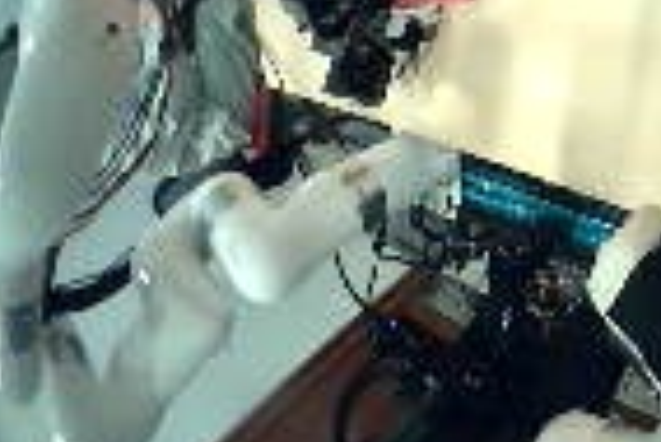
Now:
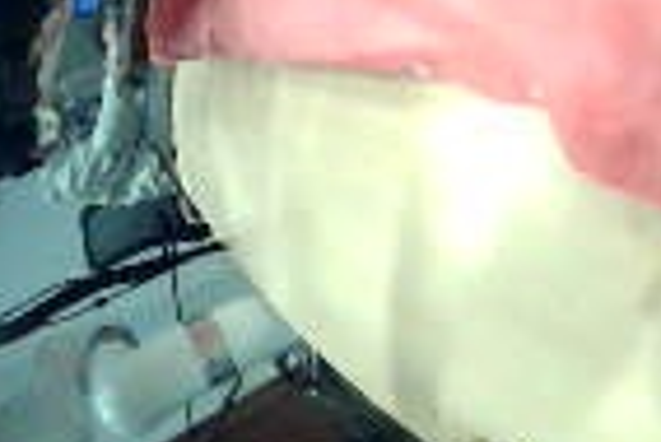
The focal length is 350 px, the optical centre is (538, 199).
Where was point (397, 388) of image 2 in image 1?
[580, 143]
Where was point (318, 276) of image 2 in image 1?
[486, 61]
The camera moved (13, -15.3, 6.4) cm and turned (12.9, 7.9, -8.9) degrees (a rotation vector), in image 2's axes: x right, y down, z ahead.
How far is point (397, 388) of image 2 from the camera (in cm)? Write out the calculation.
In image 1: (580, 143)
Lens distortion: too large to triangulate
Depth by eye ≈ 29.6 cm
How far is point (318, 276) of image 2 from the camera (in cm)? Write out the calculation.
In image 1: (486, 61)
Lens distortion: too large to triangulate
Depth by eye ≈ 30.9 cm
